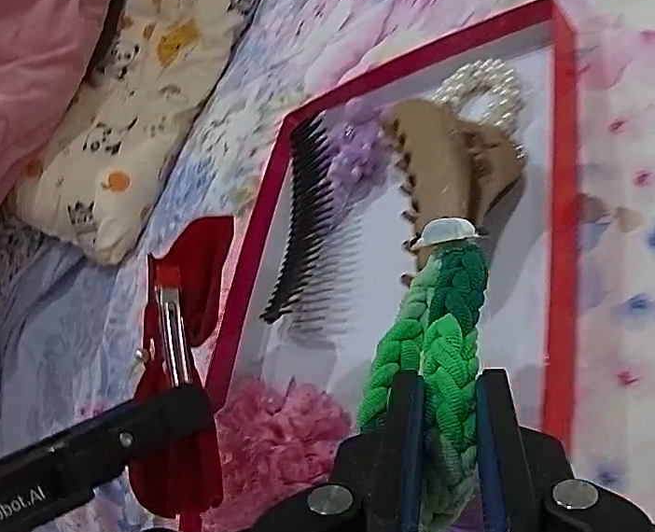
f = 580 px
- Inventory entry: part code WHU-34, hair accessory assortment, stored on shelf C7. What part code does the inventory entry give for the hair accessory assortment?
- The part code given is WHU-34.
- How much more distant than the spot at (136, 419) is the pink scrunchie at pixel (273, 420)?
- 6 cm
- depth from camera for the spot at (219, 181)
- 49 cm
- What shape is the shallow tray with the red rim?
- Rectangular
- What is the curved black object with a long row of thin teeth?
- A hair comb
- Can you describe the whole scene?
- A shallow red-rimmed box with a white inside sits on floral fabric and holds hair accessories, including a black comb, a brown claw clip and a loop of pearl-like beads. A gripper's jaws hold a green braided item over the box, with a ruffled pink item near its lower edge. A dark red item with a metal clip lies to the left, near a cream fabric item with panda prints and something pink.
